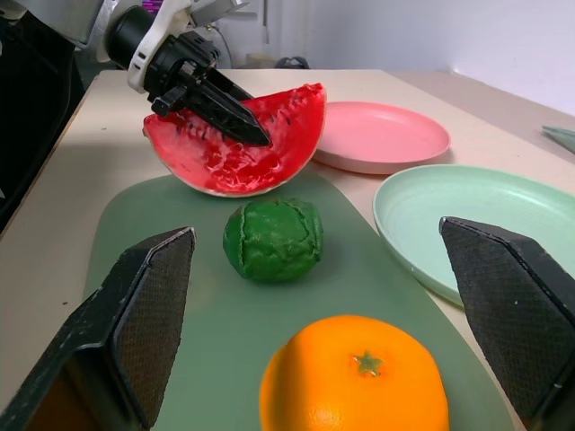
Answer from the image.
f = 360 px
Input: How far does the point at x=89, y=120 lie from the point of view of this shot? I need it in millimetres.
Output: Approximately 499 millimetres
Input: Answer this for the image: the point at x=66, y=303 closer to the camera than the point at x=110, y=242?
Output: Yes
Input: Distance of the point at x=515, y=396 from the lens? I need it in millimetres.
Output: Approximately 71 millimetres
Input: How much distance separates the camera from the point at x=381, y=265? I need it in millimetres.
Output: Approximately 253 millimetres
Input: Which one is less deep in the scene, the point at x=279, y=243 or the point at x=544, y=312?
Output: The point at x=544, y=312
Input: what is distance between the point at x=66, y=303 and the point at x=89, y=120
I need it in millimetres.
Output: Approximately 367 millimetres
